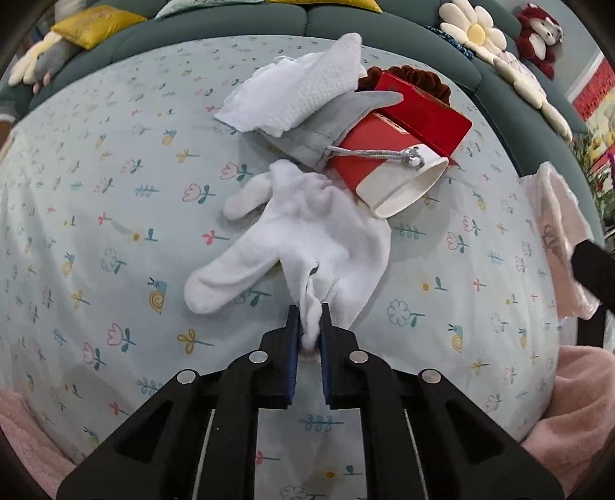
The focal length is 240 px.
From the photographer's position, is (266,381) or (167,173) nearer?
(266,381)

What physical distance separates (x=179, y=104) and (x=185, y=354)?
0.735 feet

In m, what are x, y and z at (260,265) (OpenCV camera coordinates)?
(-0.026, 0.008, 0.125)

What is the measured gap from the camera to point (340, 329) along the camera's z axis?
9.9 cm

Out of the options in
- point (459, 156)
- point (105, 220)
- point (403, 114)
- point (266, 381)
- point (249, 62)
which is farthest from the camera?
point (249, 62)

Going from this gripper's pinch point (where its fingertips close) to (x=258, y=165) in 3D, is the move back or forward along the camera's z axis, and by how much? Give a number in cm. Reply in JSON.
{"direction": "forward", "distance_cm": 2.9}

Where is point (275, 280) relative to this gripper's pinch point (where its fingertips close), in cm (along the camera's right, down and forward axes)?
(-1.8, -1.7, 0.1)

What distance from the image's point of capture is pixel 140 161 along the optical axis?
15.0 cm

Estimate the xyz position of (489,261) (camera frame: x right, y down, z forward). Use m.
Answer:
(0.153, 0.010, 0.158)

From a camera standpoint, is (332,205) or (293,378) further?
(332,205)

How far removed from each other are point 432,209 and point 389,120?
7.5 centimetres

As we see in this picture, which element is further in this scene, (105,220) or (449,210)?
(449,210)

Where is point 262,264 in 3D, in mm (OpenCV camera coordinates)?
(-24, 8, 126)

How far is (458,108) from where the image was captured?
0.810 ft

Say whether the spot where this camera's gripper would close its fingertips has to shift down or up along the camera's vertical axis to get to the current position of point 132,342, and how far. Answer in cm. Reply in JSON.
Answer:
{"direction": "down", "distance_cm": 2.0}

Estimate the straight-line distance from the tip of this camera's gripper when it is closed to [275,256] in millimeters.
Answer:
36

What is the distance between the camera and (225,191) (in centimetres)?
14.9

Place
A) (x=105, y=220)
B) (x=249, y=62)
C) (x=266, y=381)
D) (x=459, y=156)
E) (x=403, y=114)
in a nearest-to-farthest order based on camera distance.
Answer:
(x=266, y=381) < (x=105, y=220) < (x=403, y=114) < (x=459, y=156) < (x=249, y=62)

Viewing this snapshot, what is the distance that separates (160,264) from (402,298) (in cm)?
15.1

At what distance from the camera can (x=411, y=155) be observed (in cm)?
11.8

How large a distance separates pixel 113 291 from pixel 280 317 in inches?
4.38

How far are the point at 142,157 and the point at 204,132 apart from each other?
58mm

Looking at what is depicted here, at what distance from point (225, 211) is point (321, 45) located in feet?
1.039

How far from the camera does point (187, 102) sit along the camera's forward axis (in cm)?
18.1

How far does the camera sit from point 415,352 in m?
0.126

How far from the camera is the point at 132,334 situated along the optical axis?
4.19 inches

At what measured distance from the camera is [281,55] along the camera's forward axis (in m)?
0.233
